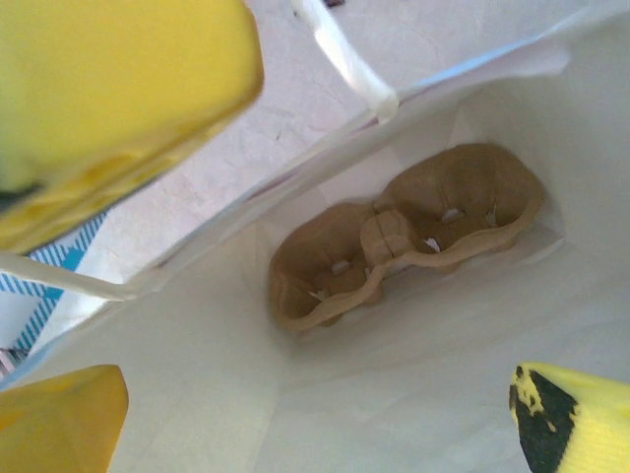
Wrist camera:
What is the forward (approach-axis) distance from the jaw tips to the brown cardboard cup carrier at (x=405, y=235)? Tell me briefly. Something like 7.5 inches.
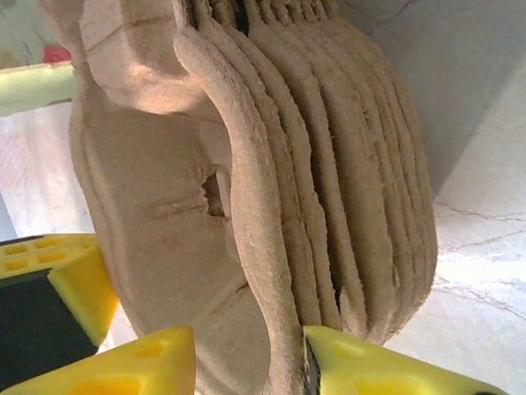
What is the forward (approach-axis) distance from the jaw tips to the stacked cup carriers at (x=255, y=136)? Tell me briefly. Something like 0.4 inches.
